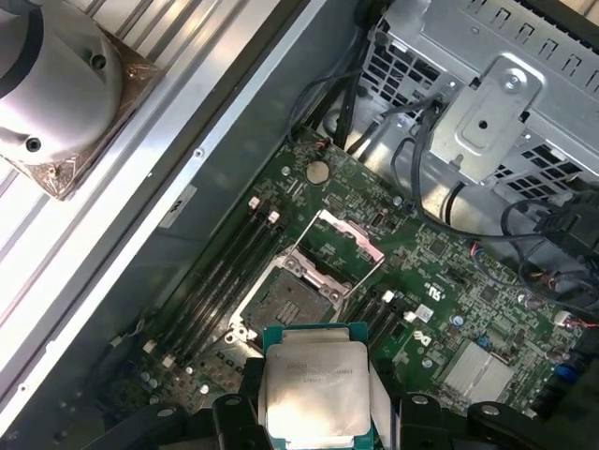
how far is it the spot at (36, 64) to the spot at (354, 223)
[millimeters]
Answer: 271 millimeters.
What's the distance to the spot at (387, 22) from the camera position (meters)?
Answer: 0.254 meters.
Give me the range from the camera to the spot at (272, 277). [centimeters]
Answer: 32.0 centimeters.
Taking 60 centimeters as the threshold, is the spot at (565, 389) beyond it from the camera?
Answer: No.
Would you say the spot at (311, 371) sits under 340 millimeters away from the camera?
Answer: Yes.
